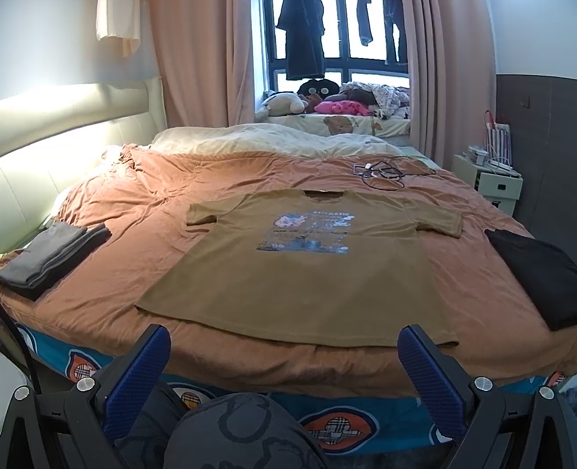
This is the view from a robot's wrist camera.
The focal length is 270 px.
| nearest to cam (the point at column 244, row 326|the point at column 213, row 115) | point at column 244, row 326 |
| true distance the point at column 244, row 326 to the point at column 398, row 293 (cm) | 24.7 |
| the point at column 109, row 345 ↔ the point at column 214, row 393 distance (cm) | 19.6 |
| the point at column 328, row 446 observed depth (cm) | 41.2 |
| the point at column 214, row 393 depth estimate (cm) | 36.7 |
